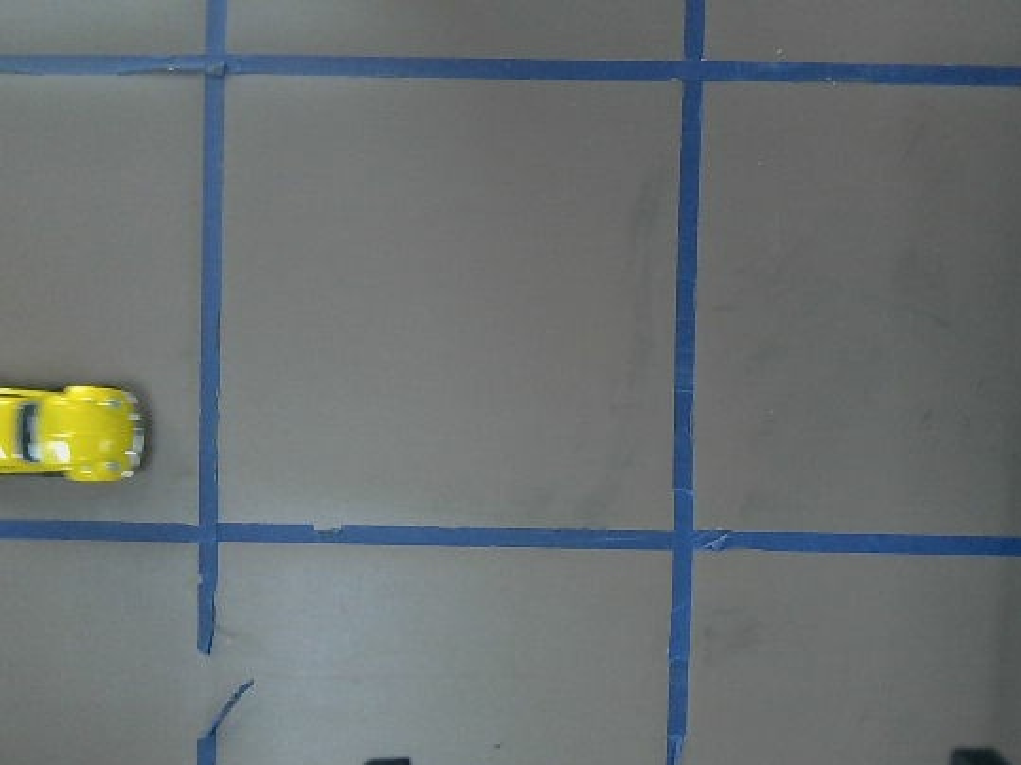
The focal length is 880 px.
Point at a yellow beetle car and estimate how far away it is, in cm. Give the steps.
Position in the image: (78, 434)
Opposite edges: (71, 387), (71, 480)
Span in pixels = 480 - 387 = 93 px
Physical span ~ 4.7 cm
Depth = focal length * physical span / span in pixels = 880 * 4.7 / 93 = 44.5 cm
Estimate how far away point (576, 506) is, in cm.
45.4
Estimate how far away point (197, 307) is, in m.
0.45
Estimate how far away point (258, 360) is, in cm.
45.3
